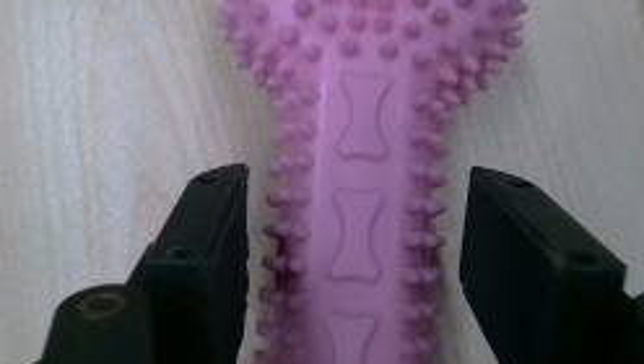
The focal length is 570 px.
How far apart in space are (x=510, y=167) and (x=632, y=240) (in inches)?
1.19

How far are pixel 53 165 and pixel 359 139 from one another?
0.232 feet

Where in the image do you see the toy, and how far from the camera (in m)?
(354, 115), 0.099 m

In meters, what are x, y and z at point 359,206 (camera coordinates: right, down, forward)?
(0.006, 0.004, 0.097)

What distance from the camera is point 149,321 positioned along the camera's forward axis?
6.3 centimetres

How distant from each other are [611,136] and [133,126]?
0.106 meters

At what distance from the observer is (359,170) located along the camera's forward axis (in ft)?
0.321

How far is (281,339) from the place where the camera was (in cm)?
8.7

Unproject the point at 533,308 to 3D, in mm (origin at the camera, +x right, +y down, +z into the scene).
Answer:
(27, 16, 74)

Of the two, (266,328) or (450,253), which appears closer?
(266,328)

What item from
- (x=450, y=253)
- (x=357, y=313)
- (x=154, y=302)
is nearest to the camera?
(x=154, y=302)

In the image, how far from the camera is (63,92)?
12.5 cm

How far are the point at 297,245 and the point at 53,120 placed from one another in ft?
0.219

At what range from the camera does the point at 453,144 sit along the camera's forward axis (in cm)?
12.6

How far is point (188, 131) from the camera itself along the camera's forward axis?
125 mm

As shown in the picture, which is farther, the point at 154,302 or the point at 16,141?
the point at 16,141

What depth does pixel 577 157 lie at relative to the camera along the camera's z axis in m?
0.126

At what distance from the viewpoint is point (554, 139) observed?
127 millimetres
